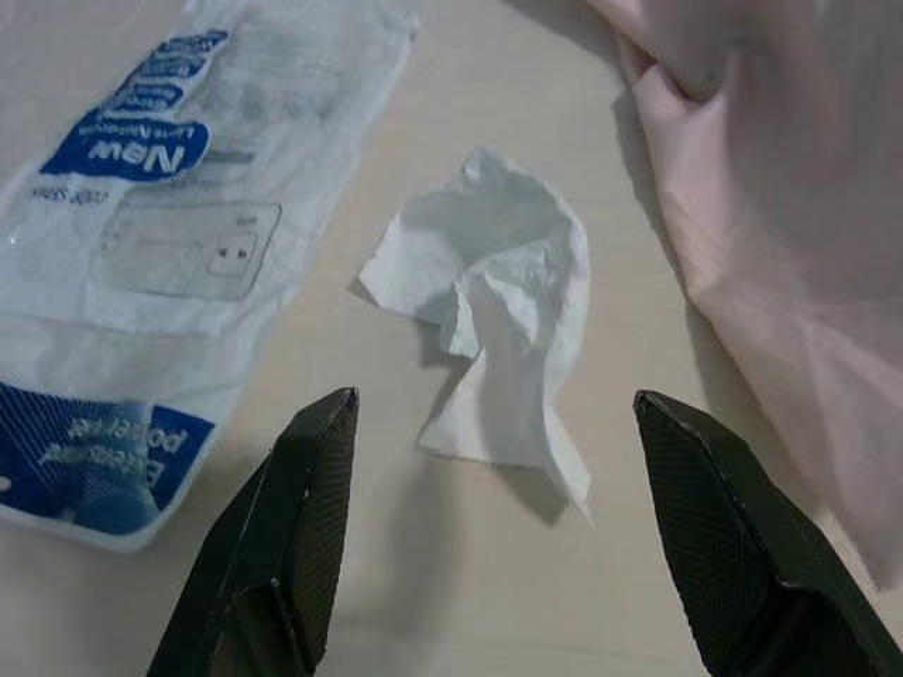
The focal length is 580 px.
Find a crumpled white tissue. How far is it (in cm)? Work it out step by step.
Location: (491, 332)
Endpoints: (473, 153), (475, 460)
Size in pixels = √((475 − 473)² + (460 − 153)²) = 307 px
Real size ≈ 11.4 cm
Distance = focal length × real size ÷ size in pixels = 580 × 11.4 ÷ 307 = 21.5 cm
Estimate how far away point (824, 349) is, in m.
0.193
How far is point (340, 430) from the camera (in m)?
0.099
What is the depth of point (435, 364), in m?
0.224
